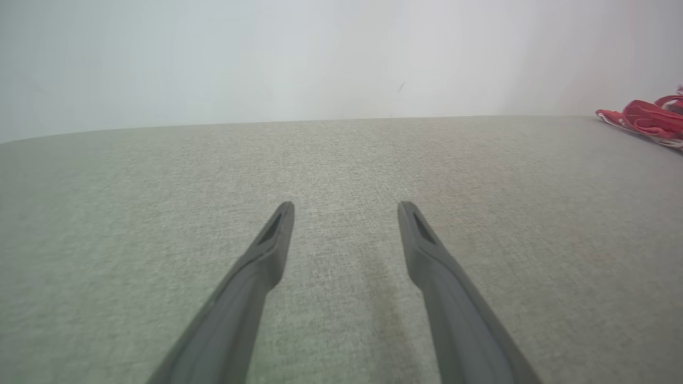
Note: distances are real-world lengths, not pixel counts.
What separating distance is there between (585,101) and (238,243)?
0.84 m

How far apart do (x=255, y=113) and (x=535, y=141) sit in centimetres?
41.2

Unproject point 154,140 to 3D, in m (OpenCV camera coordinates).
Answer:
(-0.179, -0.061, 0.241)

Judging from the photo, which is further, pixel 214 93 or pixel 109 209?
pixel 214 93

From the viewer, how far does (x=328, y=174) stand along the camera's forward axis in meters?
0.19

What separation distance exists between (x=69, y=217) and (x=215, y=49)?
0.34m

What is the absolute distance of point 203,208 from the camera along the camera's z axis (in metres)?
0.16

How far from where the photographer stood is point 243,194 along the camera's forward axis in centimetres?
17.0

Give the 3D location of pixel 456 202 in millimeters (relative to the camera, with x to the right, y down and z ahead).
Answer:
(77, 0, 173)

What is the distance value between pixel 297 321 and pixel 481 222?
0.12 m

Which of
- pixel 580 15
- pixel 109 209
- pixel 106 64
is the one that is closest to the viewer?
pixel 109 209

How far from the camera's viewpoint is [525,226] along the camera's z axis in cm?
15.9

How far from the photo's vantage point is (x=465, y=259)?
136mm

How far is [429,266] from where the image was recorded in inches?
3.07

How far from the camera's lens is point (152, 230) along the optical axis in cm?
14.1

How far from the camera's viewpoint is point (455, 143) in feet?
0.83

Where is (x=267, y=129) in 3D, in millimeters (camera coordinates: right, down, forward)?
(-78, -78, 272)

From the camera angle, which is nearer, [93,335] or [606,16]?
[93,335]

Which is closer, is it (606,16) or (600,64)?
(606,16)

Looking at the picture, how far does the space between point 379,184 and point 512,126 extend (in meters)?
0.25

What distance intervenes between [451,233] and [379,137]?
140 millimetres

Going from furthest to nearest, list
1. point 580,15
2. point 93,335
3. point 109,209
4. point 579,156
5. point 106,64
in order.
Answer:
point 580,15
point 106,64
point 579,156
point 109,209
point 93,335

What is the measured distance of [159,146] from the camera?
226mm
